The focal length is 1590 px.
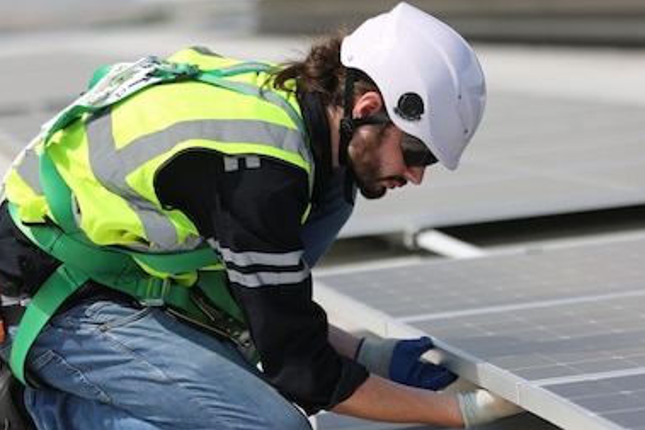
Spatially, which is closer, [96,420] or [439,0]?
[96,420]

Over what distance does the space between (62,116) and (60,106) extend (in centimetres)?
1157

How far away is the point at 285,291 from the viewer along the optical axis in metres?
4.27

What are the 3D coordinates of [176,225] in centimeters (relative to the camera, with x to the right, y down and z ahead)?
(-41, 3, 446)

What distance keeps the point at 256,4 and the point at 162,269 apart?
3413 cm

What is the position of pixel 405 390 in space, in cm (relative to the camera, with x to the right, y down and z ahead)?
(24, 51, 462)

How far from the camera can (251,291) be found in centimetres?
427

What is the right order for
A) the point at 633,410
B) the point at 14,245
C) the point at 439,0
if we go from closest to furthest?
the point at 633,410
the point at 14,245
the point at 439,0

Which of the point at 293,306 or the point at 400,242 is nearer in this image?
the point at 293,306

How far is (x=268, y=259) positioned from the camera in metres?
4.24

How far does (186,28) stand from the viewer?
138 ft

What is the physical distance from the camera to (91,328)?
187 inches

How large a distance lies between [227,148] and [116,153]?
38cm

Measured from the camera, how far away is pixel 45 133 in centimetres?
472

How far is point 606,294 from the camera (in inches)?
218

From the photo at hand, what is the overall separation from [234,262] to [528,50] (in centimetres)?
2020

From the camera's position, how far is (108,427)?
4.80 meters

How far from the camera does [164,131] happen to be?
442 cm

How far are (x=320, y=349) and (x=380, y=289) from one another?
159 cm

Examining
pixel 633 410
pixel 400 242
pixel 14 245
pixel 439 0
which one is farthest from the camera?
pixel 439 0

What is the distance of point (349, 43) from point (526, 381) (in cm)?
108

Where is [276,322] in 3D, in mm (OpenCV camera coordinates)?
(-124, 289, 4289)

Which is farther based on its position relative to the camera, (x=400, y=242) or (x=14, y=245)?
(x=400, y=242)
